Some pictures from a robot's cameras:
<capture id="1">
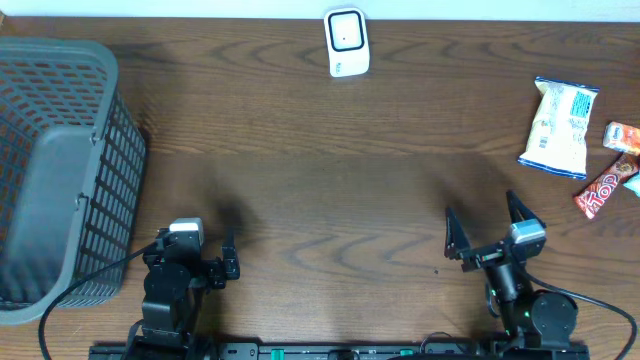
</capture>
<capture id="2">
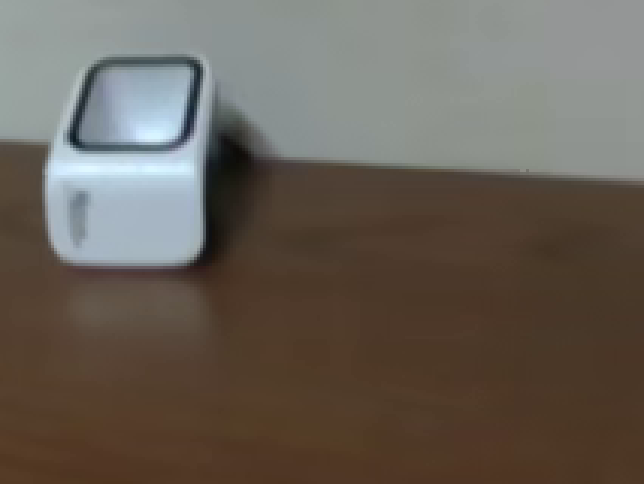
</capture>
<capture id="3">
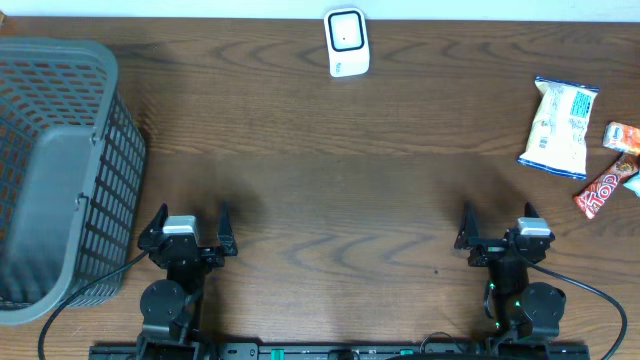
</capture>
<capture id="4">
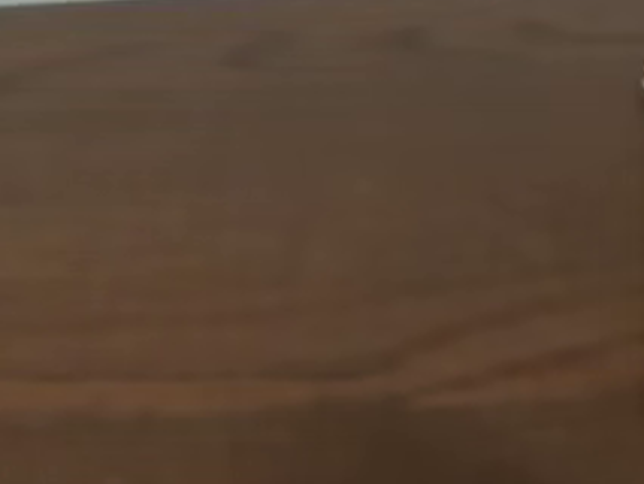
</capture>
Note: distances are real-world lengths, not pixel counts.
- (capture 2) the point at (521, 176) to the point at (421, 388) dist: 24 cm.
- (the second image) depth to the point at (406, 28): 62 cm.
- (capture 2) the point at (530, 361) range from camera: 48 cm.
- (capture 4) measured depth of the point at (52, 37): 57 cm.
